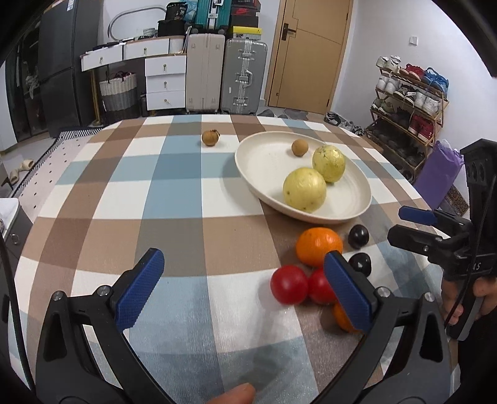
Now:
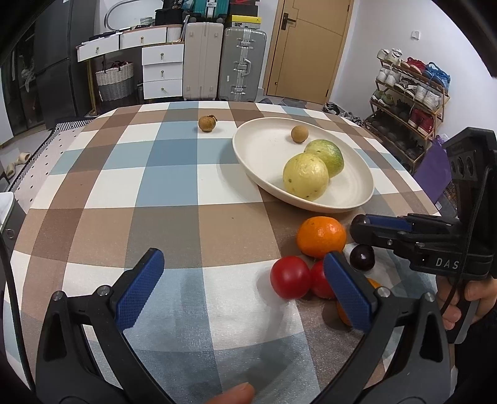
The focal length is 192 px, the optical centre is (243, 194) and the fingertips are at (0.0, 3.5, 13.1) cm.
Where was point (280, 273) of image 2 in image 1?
[280, 281]
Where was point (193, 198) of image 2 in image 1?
[197, 211]
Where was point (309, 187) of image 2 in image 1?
[306, 200]
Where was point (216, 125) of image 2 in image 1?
[218, 139]
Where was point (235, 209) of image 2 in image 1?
[237, 221]
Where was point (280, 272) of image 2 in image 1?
[279, 280]
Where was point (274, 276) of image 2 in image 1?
[273, 284]
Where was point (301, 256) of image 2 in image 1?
[300, 265]
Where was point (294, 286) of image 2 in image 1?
[293, 293]
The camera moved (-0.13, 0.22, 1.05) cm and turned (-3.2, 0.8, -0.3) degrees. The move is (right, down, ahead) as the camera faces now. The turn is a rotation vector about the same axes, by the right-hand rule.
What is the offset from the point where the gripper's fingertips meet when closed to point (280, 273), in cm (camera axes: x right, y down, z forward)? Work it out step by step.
Same point in image 1: (280, 281)
Lens distortion: small
Corrected for the turn = (280, 281) rotated by (3.2, -0.8, 0.3) degrees = (276, 268)
Disparity in y = 268 - 273 = -5 px, too small to triangulate
Depth ≈ 11.9 cm
Right of the camera ≈ 2.5 cm
Down from the camera ≈ 5.3 cm
Offset = (right, down, depth) - fingertips = (2.5, 5.3, 11.9) - (0.0, 3.5, 13.1) = (2.5, 1.8, -1.2) cm
Between the fingers? maybe
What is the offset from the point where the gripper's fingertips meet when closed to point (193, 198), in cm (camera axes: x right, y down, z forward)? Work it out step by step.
Same point in image 1: (197, 211)
Lens distortion: small
Corrected for the turn = (197, 211) rotated by (3.2, -0.8, 0.3) degrees = (194, 200)
Disparity in y = 200 - 198 = 2 px, too small to triangulate
Depth ≈ 18.8 cm
Right of the camera = (x - centre x) × depth / focal length = (193 - 243) × 18.8 / 192 = -4.9 cm
Down from the camera = (y - centre y) × depth / focal length = (198 - 194) × 18.8 / 192 = 0.4 cm
Offset = (right, down, depth) - fingertips = (-4.9, 0.4, 18.8) - (0.0, 3.5, 13.1) = (-4.9, -3.1, 5.7) cm
Between the fingers? no
